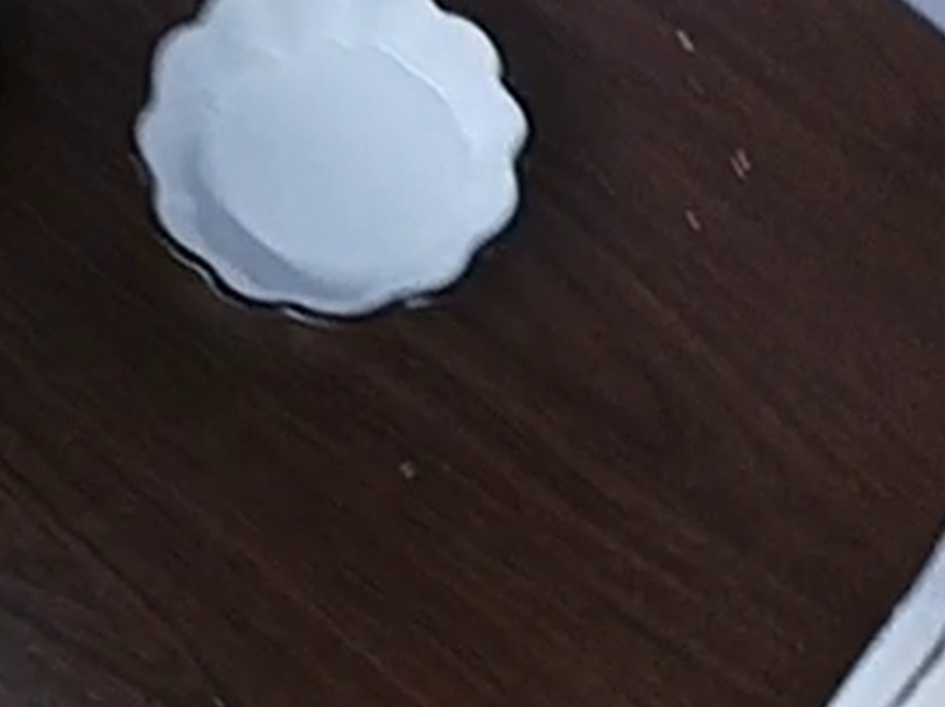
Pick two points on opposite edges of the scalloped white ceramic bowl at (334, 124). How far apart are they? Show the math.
True span ≈ 13.3 cm
Edges: (149, 102), (516, 176)
Apparent span = sqrt((516 - 149)^2 + (176 - 102)^2) = 374 px
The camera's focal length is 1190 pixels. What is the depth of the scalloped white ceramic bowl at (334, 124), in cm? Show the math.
Distance from the camera = focal length * true span / apparent span = 1190 * 13.3 / 374 = 42.3 cm
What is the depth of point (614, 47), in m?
0.486
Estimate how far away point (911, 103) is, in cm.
50.1
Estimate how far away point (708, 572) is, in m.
0.425
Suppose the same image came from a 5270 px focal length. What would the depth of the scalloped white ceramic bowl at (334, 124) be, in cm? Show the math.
Distance from the camera = focal length * true span / apparent span = 5270 * 13.3 / 374 = 187.4 cm
